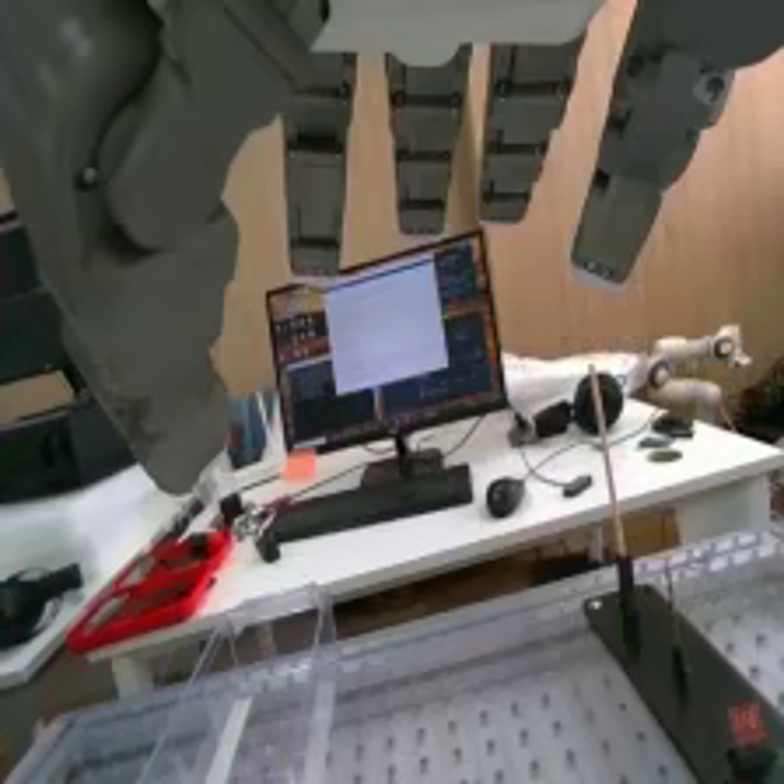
**Question:** What is the distance between the mouse near (505, 495) and the monitor near (400, 344), measured point to point?
A. 192 millimetres
B. 881 millimetres
C. 412 millimetres
D. 1883 millimetres
**Answer:** C. 412 millimetres

**Question:** Out of the monitor near (400, 344) and the mouse near (505, 495), which is closer in?
A. the monitor
B. the mouse
**Answer:** B. the mouse

**Question:** I need the length of the monitor near (400, 344).
A. 526 millimetres
B. 2324 millimetres
C. 1106 millimetres
D. 4883 millimetres
**Answer:** A. 526 millimetres

